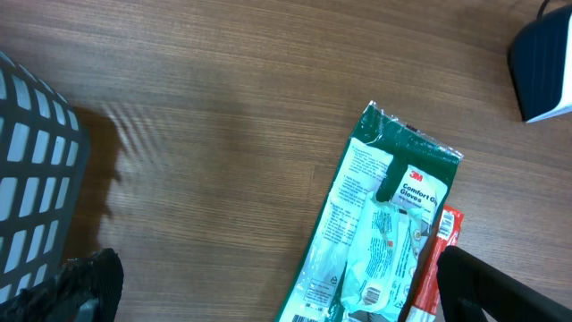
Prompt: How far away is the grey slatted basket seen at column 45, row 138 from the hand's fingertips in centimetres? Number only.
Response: 20.9

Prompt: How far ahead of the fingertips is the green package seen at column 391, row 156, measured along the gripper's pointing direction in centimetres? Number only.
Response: 22.5

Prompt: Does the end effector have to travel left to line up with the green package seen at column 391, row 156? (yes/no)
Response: No.

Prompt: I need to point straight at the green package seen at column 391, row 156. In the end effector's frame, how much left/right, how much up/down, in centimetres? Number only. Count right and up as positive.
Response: [11.9, -6.6]

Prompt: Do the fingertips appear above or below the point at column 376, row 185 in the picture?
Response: Below.

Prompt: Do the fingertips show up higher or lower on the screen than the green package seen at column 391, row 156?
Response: Lower.

